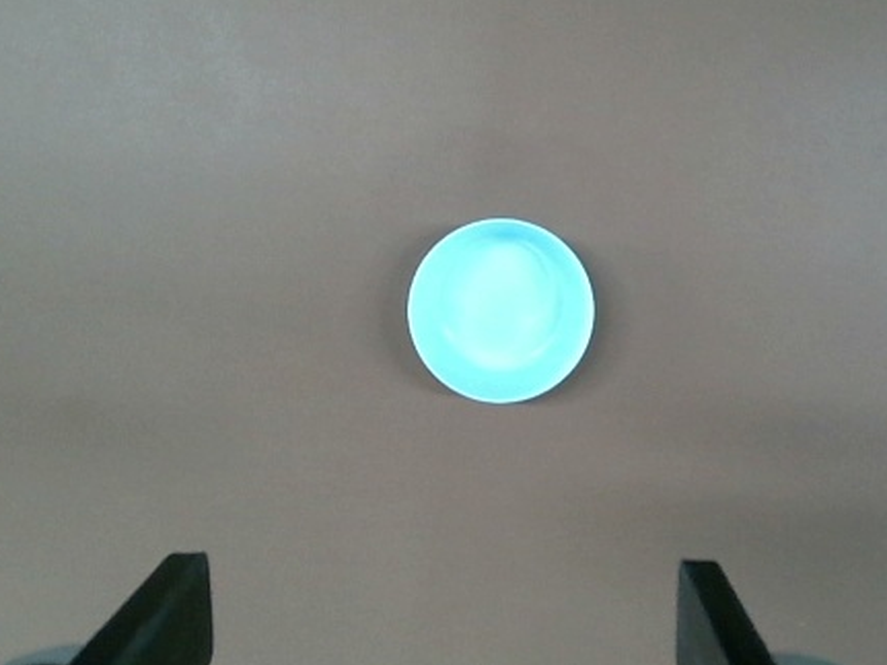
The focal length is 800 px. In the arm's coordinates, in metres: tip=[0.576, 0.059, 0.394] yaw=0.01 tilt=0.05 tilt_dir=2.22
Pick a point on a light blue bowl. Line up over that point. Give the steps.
Light blue bowl: pixel (501, 303)
Spot straight below the gripper: (500, 330)
Gap right in the picture ≈ 0.001 m
Gap up in the picture ≈ 0.019 m
Picture right, in the arm's axes = (cos(yaw), sin(yaw)) = (cos(0.01), sin(0.01)) = (1.000, 0.010)
Picture up, in the arm's axes = (-sin(yaw), cos(yaw)) = (-0.010, 1.000)
Move = gap right * picture right + gap up * picture up = 0.001 * (1.000, 0.010) + 0.019 * (-0.010, 1.000) = (0.001, 0.019) m
Goal = tip + move = (0.576, 0.059) + (0.001, 0.019) = (0.577, 0.078) m
Distance to move = sqrt(0.001^2 + 0.019^2) = 0.019 m
Already lined up (within 0.02 m)? 0.019 < 0.02, so yes
